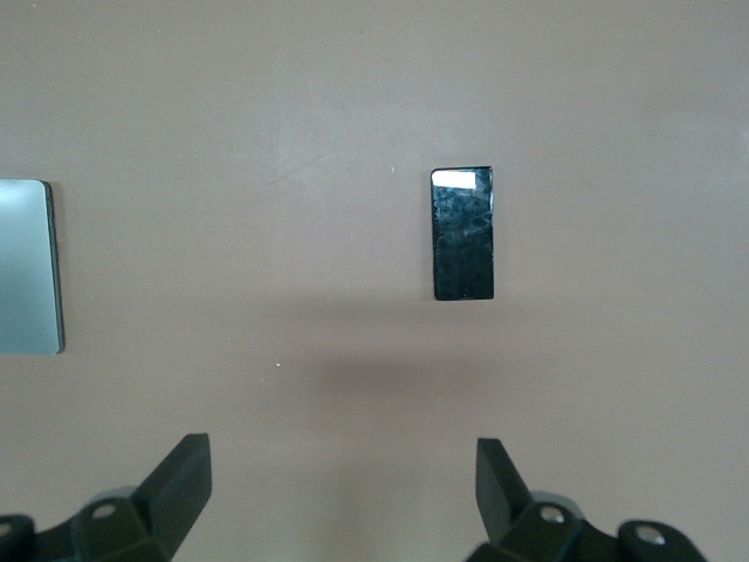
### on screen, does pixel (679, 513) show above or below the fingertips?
below

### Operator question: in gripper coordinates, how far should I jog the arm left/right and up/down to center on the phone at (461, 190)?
right: 11.4 centimeters and up: 12.5 centimeters

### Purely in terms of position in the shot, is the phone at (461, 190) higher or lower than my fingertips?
higher

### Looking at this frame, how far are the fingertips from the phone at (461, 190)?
about 42.1 centimeters

